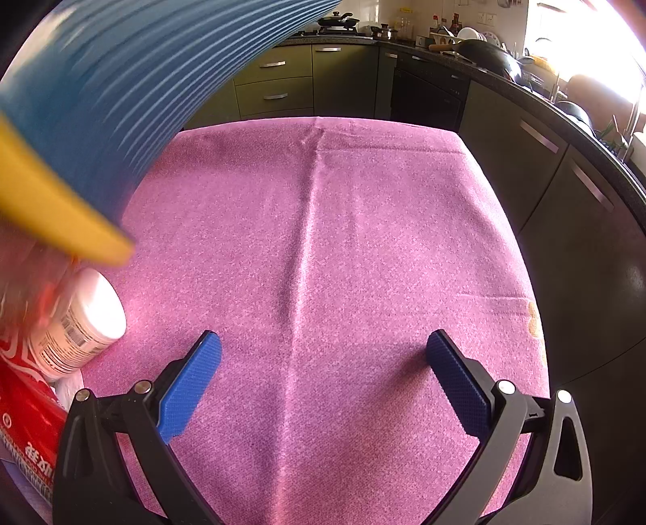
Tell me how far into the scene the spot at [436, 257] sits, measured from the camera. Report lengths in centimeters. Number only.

14.0

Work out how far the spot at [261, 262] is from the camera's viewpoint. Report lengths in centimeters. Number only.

14.2

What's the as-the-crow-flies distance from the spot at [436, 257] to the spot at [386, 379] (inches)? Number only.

3.1

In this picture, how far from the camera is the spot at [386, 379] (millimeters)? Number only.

103

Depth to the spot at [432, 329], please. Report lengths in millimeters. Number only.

116

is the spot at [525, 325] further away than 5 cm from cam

Yes.

